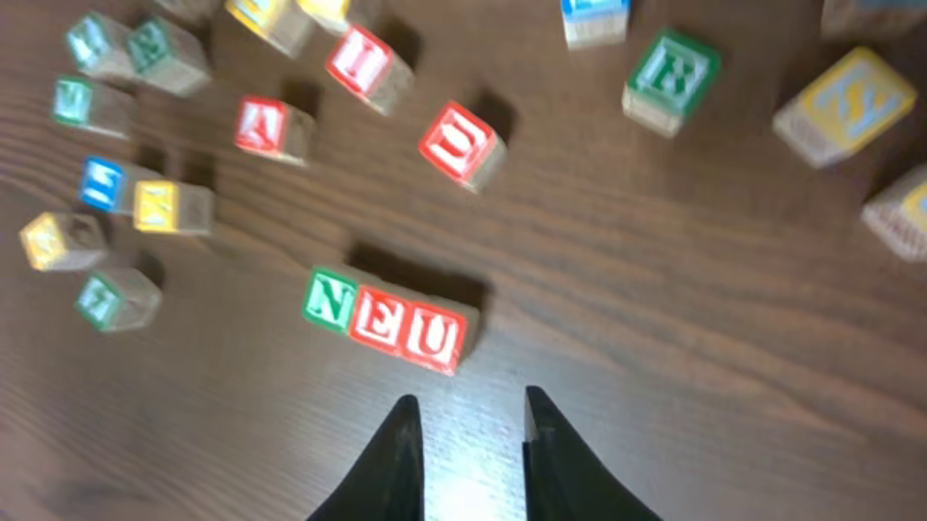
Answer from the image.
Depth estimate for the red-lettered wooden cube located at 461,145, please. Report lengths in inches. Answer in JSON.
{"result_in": 9.2}
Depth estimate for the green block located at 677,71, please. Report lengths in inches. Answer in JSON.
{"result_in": 8.1}
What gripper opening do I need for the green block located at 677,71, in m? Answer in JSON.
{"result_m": 0.030}
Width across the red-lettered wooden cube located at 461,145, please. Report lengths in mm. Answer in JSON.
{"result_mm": 41}
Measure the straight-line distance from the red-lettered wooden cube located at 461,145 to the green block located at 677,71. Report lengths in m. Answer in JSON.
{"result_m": 0.102}
